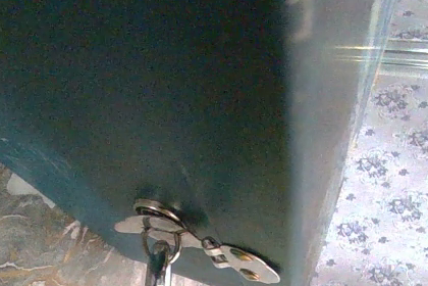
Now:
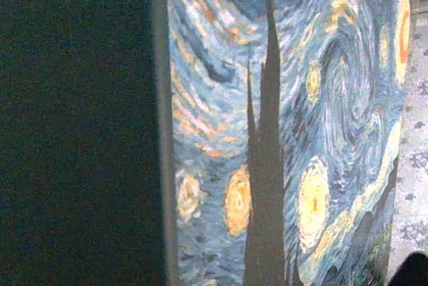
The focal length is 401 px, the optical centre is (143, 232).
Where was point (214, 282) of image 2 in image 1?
out of view
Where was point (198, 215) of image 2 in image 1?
out of view
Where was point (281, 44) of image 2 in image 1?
out of view
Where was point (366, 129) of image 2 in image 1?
out of view
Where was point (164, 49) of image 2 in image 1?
out of view
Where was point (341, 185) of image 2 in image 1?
out of view
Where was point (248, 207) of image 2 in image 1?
out of view
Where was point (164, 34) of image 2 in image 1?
out of view
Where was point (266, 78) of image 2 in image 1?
out of view
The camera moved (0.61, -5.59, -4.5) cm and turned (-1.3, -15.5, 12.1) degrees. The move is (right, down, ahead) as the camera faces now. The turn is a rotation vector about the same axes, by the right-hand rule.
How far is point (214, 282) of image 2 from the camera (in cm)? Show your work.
Match in image 1: out of view, so can't triangulate
Estimated depth ≈ 6.5 cm
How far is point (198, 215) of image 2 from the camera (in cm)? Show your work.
Match in image 1: out of view, so can't triangulate
Estimated depth ≈ 5.9 cm
